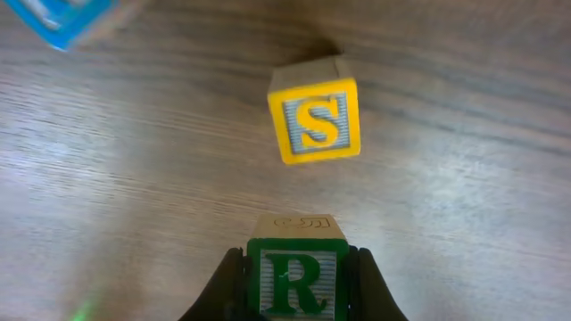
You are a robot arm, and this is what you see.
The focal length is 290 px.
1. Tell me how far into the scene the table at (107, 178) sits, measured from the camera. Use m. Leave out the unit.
0.165
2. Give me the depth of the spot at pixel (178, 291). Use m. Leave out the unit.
0.224
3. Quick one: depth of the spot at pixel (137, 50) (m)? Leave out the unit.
0.124
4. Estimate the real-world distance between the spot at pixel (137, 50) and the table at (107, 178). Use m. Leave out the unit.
0.081
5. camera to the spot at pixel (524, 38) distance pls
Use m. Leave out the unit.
0.114
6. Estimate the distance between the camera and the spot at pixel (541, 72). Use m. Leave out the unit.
0.120
